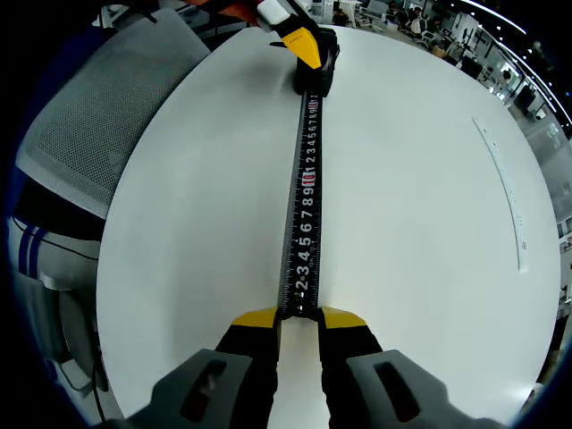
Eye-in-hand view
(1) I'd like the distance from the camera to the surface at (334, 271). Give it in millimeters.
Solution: 134 millimetres
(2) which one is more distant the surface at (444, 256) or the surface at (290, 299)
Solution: the surface at (444, 256)
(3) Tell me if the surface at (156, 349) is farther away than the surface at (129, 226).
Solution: no
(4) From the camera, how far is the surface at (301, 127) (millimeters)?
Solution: 169 millimetres
